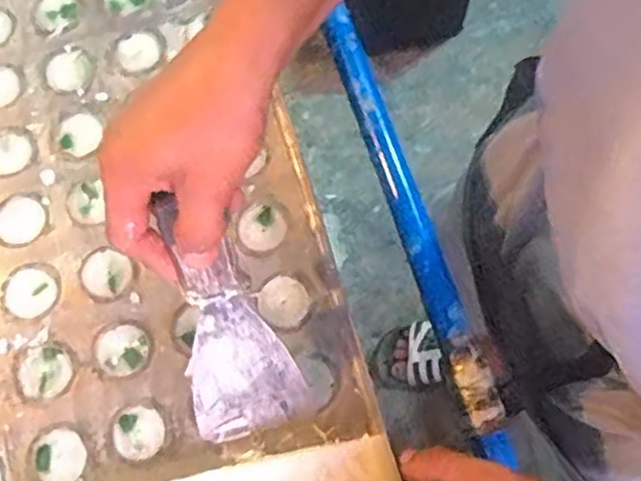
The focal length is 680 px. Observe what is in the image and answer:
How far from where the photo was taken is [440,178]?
1.443 metres

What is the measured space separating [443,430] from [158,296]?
0.878 meters

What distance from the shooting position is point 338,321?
1.541 ft

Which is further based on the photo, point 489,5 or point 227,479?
point 489,5

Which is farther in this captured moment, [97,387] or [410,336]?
[410,336]

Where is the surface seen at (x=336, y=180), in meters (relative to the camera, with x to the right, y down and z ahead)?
(0.034, -0.126, 1.432)

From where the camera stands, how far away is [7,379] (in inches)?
18.30

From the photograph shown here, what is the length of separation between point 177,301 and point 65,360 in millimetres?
84

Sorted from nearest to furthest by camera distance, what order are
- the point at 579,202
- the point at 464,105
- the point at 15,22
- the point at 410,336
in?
the point at 579,202, the point at 15,22, the point at 410,336, the point at 464,105

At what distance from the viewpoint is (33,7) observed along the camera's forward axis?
557mm

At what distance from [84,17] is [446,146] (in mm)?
1030

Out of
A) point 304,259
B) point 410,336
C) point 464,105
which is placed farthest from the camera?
point 464,105

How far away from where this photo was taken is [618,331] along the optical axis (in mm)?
348

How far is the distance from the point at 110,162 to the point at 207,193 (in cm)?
5.4

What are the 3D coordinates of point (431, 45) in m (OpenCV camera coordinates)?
(0.248, -0.436, 1.522)

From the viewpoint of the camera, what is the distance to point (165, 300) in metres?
0.476

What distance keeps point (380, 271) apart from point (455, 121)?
385mm

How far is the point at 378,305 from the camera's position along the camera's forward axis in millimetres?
1329

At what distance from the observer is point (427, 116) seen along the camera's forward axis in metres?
1.489

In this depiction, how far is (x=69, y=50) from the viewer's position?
0.545m

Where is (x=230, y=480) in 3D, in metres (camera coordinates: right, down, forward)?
(-0.057, 0.153, 0.434)

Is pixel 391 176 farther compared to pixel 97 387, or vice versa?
pixel 391 176

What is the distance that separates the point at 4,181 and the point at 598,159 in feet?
1.355
